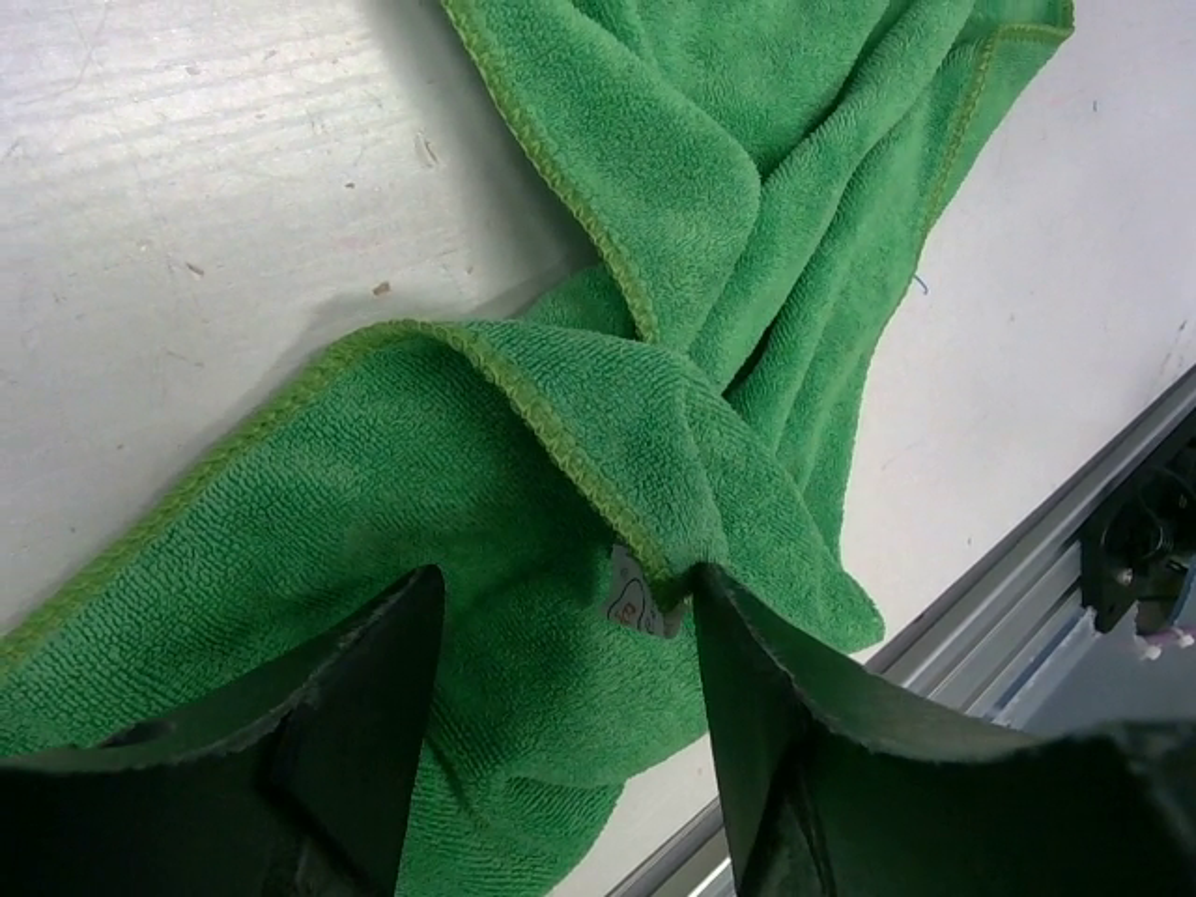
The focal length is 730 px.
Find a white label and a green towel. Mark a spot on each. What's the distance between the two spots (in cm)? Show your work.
White label: pixel (628, 606), depth ≈ 15.2 cm
Green towel: pixel (628, 369), depth ≈ 13.7 cm
Difference across the image ≈ 4.8 cm
Depth difference = 15.2 - 13.7 = 1.5 cm
Distance = √(difference across the image² + depth difference²) = √(4.8² + 1.5²) = 5.0 cm
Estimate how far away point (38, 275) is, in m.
0.114
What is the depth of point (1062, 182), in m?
0.290
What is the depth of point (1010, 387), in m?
0.297
